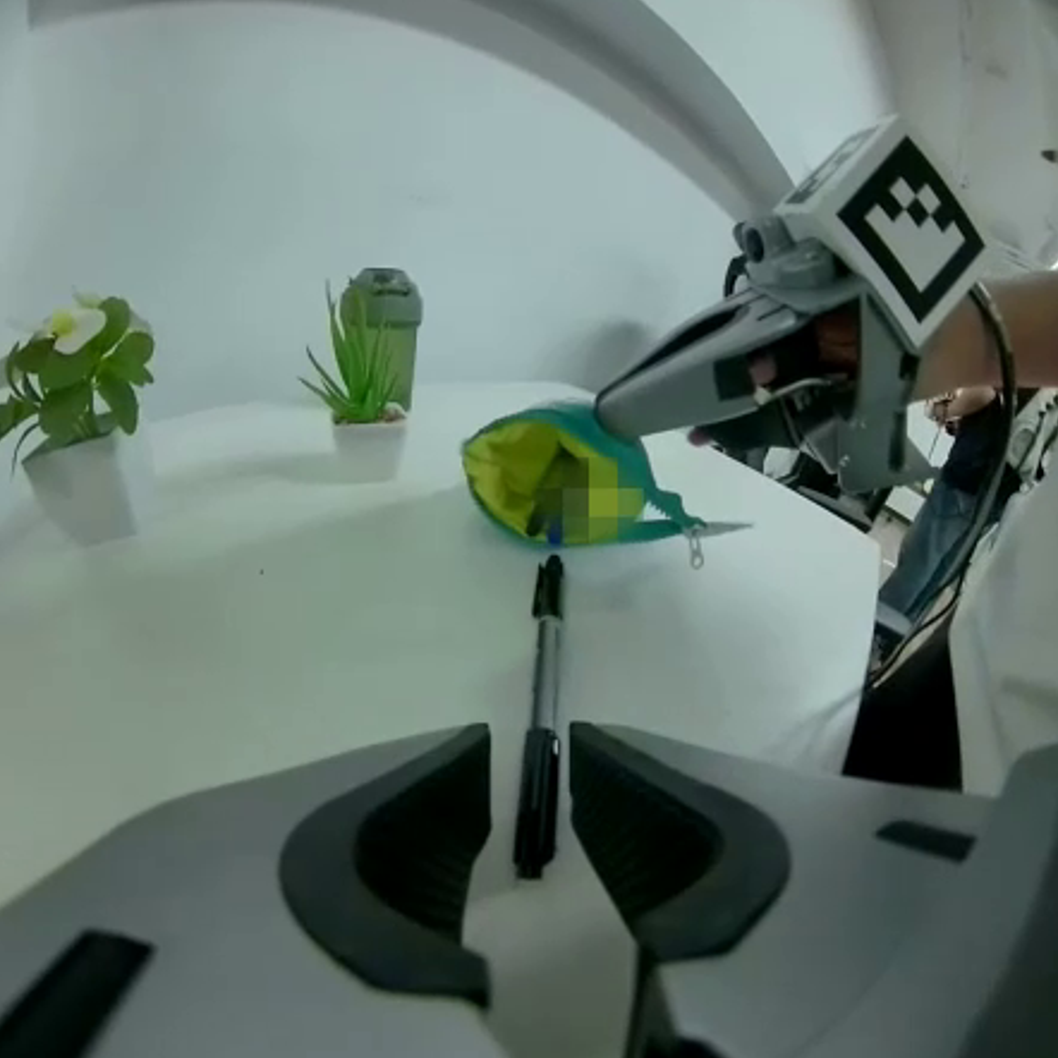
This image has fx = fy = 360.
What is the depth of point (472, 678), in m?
0.139
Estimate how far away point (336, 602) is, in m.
0.156
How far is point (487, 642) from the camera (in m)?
0.154
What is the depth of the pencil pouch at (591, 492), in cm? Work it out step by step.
True size ≈ 8.3 cm
Edges: (586, 400), (595, 543)
Size in the image = sqrt((595 - 586)^2 + (543 - 400)^2) = 143 px
Depth = focal length * true size / size in the image = 360 * 8.3 / 143 = 20.9 cm
